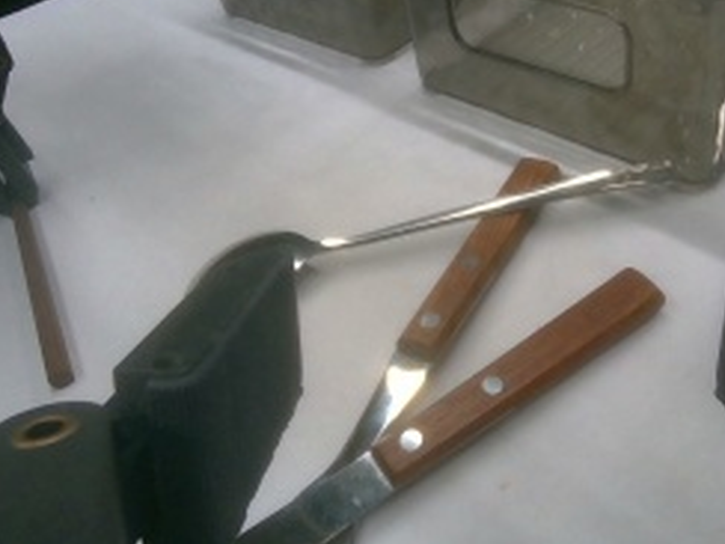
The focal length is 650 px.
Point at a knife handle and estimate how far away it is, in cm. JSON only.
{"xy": [616, 310], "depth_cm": 19.3}
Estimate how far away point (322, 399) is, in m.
0.199
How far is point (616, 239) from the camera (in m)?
0.227
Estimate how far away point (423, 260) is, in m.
0.234
